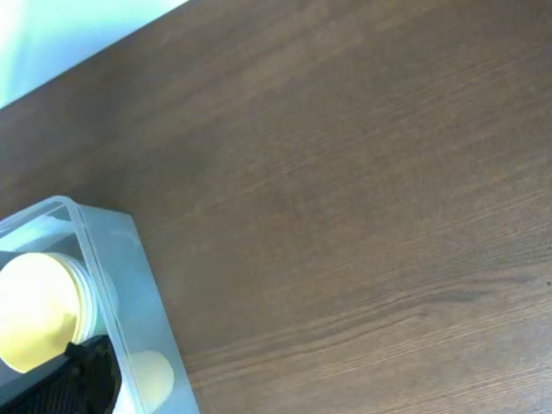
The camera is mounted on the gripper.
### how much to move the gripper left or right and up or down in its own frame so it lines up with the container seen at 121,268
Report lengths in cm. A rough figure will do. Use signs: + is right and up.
(-21, -18)

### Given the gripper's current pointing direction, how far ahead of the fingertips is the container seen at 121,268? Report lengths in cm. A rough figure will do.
30

